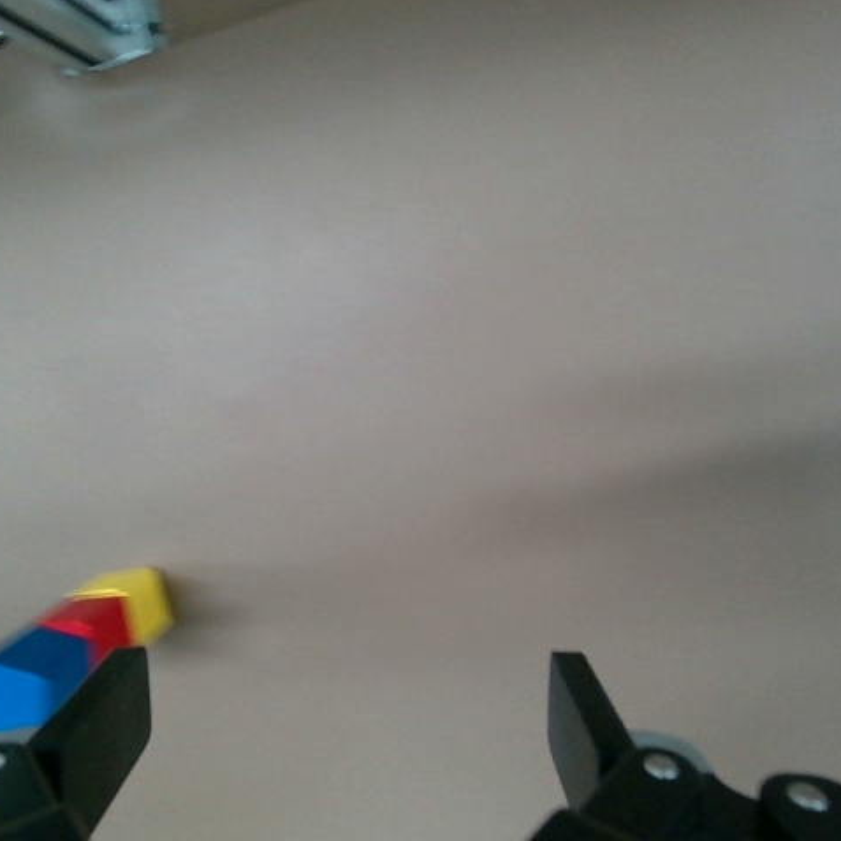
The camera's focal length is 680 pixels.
sideways and vertical correction to aim the gripper at the blue block at x=23, y=678? Reply in plain English.
Getting the TCP in line with the blue block at x=23, y=678 takes 230 millimeters to the left and 136 millimeters down.
How much more must the gripper move forward for its fingers to be level with the blue block at x=23, y=678? Reply in plain English.
To be level with the blue block at x=23, y=678, the gripper must still advance 259 millimeters.
Measure the sideways offset of the yellow cube from the jaws. Reply in plain English.
Measured left/right from the fingertips, the yellow cube sits 193 millimeters to the left.
What is the forward (approach-axis) distance from the jaw tips to the yellow cube? Reply in plain English.
Measured along the approach axis, the fingertips are short of the yellow cube by 366 millimeters.
